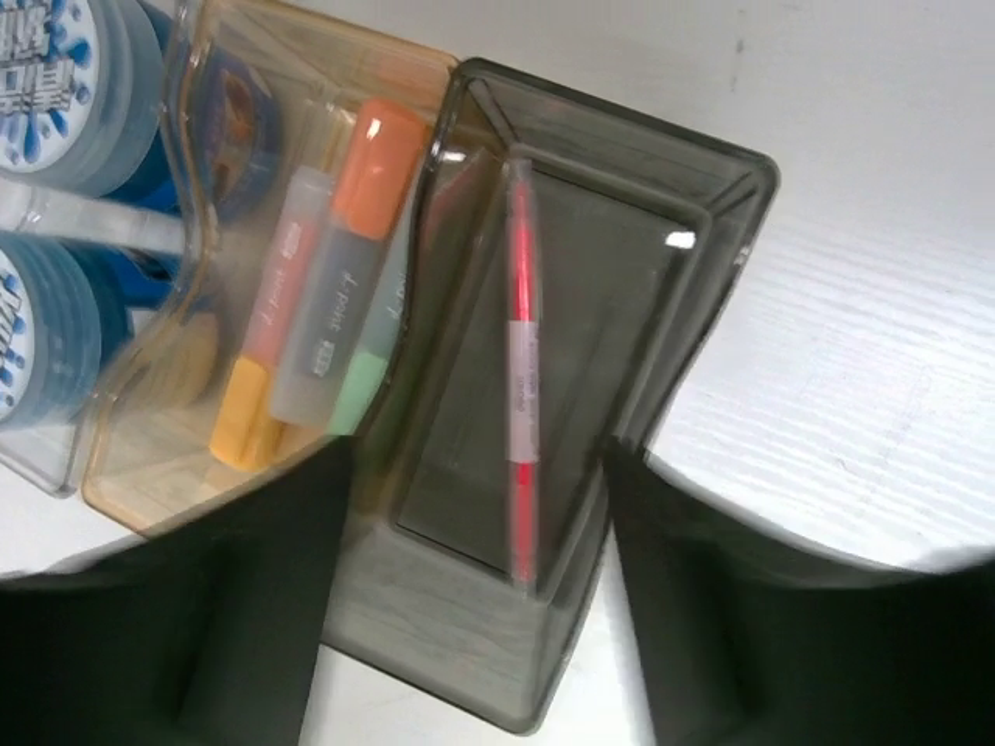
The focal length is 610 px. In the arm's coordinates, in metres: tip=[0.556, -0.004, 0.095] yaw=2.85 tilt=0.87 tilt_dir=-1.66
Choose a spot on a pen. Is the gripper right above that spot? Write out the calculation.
Pen: pixel (523, 325)
Where the gripper would land: (525, 421)
Gap right in the image ≈ 0.000 m
Gap up in the image ≈ 0.032 m
Image right, in the arm's axes = (cos(yaw), sin(yaw)) = (cos(2.85), sin(2.85)) = (-0.958, 0.287)
Image up, in the arm's axes = (-sin(yaw), cos(yaw)) = (-0.287, -0.958)
Move = gap right * image right + gap up * image up = 0.000 * (-0.958, 0.287) + 0.032 * (-0.287, -0.958) = (-0.009, -0.031) m
New position = tip + move = (0.556, -0.004) + (-0.009, -0.031) = (0.547, -0.035) m
Length of the move = sqrt((-0.009)^2 + (-0.031)^2) = 0.032 m
Lined up (within 0.02 m)? 0.032 >= 0.02, so no
